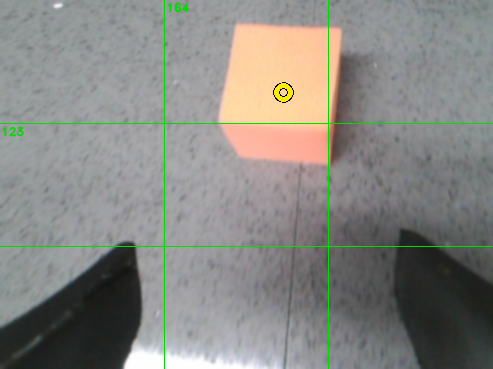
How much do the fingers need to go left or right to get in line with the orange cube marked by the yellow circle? 9 mm right
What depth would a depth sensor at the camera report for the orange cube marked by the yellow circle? 227 mm
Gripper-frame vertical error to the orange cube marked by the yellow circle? 21 mm up
